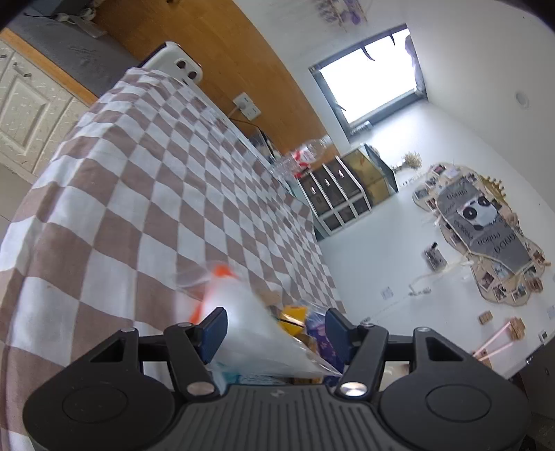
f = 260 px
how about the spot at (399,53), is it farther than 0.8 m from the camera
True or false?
True
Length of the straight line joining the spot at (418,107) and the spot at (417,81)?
0.2 m
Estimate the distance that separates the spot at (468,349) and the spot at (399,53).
1.8 m
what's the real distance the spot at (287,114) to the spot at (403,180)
0.8 m
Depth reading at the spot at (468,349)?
0.8 m
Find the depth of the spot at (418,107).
1.5 m
